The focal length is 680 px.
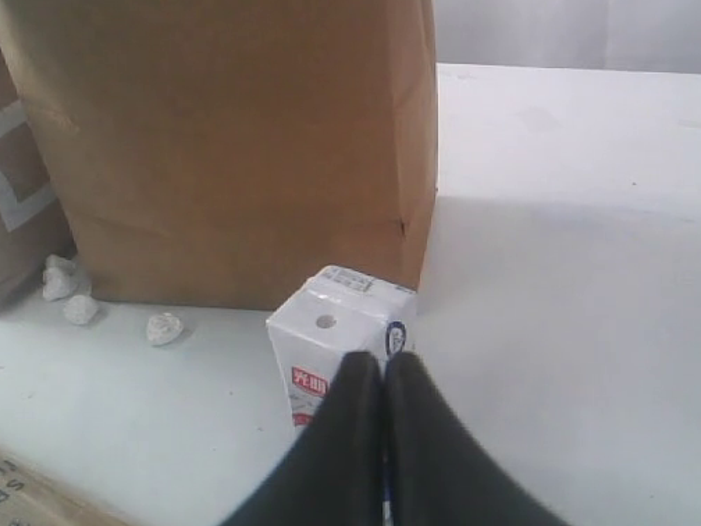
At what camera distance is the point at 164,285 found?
1.393 feet

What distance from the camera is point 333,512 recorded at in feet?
0.233

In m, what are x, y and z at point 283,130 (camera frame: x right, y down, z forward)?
(-0.033, -0.065, 0.335)

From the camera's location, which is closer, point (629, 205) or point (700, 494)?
point (700, 494)

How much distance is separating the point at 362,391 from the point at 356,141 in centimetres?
25.0

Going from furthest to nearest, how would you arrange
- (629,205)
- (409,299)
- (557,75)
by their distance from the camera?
(557,75) → (629,205) → (409,299)

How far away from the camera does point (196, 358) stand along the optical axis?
40.6 cm

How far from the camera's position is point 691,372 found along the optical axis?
355 millimetres

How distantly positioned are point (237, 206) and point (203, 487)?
0.460 ft

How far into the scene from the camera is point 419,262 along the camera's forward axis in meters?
0.416

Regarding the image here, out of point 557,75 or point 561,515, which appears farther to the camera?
point 557,75

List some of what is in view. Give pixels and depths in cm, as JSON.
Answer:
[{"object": "carton", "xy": [331, 337], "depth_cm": 26.7}]

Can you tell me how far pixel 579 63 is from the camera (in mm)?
759

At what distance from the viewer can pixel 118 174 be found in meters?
0.356

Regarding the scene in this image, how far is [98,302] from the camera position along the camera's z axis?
458mm

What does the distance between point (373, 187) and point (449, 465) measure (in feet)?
0.926

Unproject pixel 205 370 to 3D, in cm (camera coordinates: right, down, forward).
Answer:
(-8.2, 6.1, 39.7)

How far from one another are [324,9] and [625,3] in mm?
536
